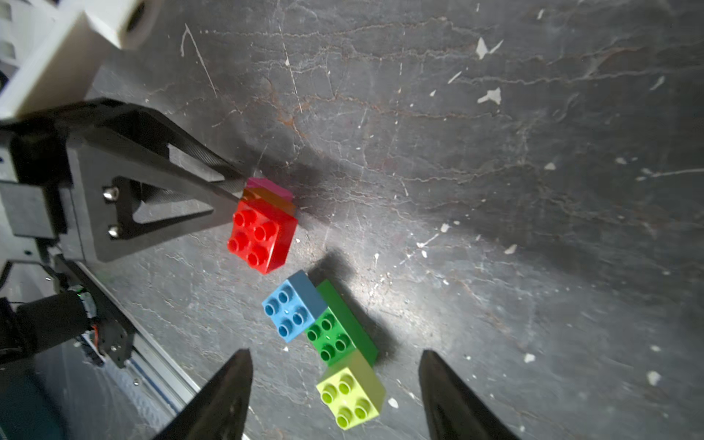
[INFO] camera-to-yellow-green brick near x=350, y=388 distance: 6.0 inches
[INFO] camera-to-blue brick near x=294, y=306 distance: 6.5 inches
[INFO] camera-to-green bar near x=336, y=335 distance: 7.0 inches
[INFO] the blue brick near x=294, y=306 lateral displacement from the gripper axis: left by 1.2 inches
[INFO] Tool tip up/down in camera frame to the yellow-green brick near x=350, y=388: down
